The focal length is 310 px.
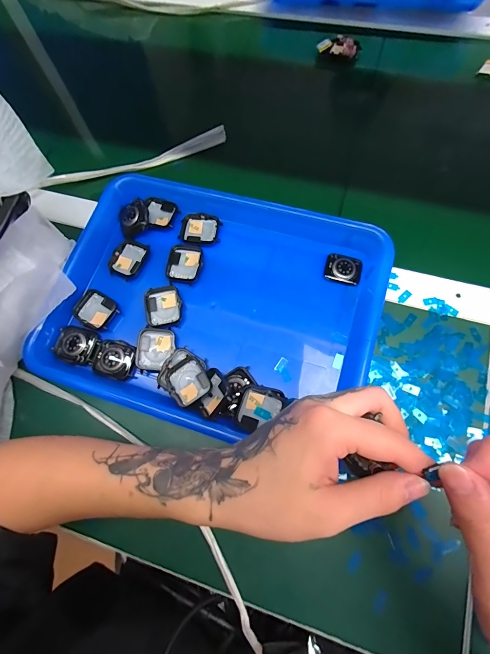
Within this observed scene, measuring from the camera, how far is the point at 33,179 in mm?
235

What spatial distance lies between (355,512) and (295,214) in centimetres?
29.0

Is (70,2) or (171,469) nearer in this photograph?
(171,469)

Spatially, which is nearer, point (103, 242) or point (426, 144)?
point (103, 242)

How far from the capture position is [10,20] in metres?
0.576

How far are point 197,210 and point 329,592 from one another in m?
0.399

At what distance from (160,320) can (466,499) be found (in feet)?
0.930

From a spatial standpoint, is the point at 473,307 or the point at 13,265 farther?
the point at 473,307

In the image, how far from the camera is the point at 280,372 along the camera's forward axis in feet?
1.035

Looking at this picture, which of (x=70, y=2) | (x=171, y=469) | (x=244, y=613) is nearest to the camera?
(x=171, y=469)

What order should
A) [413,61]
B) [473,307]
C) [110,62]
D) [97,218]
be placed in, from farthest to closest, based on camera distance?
[110,62] → [413,61] → [97,218] → [473,307]

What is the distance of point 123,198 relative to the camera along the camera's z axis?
0.369 m

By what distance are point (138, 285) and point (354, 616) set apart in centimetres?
37.2

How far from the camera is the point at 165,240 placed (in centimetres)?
36.0

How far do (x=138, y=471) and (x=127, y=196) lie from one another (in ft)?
1.017

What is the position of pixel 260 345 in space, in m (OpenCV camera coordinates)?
(0.016, 0.020, 0.329)

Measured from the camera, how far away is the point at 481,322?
12.39 inches

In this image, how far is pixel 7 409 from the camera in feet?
1.063

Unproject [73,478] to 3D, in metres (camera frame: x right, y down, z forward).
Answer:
(-0.114, 0.101, 0.207)

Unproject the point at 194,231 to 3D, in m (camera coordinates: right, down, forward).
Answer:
(-0.060, -0.112, 0.366)

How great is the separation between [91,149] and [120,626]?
0.979 meters

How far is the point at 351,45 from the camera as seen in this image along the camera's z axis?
438 millimetres

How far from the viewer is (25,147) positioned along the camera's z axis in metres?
0.228
